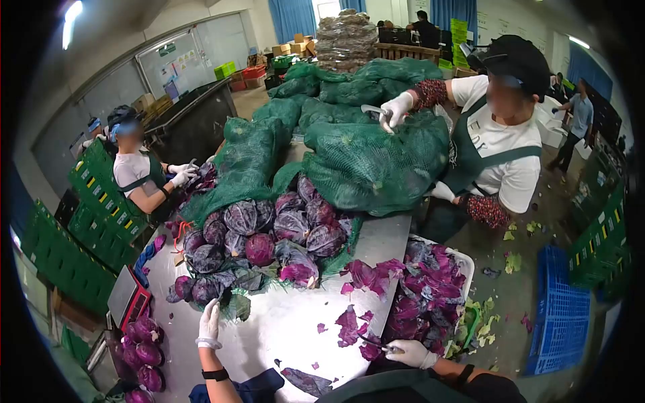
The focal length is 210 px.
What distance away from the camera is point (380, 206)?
68.1 cm

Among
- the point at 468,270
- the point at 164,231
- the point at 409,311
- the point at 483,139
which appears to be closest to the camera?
the point at 483,139

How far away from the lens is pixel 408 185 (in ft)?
1.992

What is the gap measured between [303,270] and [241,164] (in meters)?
0.597

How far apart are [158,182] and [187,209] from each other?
0.949ft

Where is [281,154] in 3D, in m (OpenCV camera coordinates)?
(-0.235, -0.242, 1.096)

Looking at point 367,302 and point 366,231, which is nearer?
point 367,302

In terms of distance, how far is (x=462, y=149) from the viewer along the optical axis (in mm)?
600

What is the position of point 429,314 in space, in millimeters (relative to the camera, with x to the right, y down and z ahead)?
(399, 445, 629)

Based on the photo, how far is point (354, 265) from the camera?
0.658 meters

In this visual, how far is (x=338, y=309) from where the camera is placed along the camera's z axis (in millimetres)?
566

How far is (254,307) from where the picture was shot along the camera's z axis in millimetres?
601

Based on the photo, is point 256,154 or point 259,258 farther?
point 256,154

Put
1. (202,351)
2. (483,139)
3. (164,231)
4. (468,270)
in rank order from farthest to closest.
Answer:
(164,231) → (468,270) → (483,139) → (202,351)

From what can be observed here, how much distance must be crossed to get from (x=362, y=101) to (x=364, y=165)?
3.128ft

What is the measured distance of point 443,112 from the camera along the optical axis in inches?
53.69

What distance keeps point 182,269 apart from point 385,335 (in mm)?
865

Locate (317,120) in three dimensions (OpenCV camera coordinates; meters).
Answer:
(-0.044, -0.451, 1.125)

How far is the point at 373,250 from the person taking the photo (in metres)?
0.690

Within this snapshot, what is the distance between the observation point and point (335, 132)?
612mm

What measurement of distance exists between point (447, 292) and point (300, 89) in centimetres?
158.1

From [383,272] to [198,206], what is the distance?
84.6cm

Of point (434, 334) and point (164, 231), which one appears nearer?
point (434, 334)
